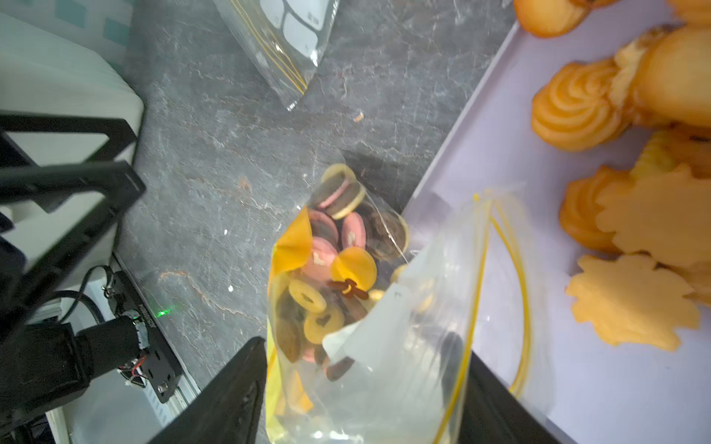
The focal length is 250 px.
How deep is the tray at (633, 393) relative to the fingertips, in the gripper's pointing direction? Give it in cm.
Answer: Around 1.6 cm to go.
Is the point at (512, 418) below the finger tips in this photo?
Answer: Yes.
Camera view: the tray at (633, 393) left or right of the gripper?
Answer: Right, as far as I can tell.
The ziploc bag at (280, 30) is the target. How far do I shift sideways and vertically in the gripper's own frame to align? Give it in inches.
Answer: It's 2.2 in to the left and 4.8 in up.
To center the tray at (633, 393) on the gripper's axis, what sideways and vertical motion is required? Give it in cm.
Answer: The sideways and vertical offset from the gripper's axis to the tray at (633, 393) is 14.8 cm to the right and 4.8 cm down.
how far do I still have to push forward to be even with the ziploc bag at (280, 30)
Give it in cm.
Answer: Looks like 17.1 cm.
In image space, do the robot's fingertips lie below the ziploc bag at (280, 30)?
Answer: Yes.
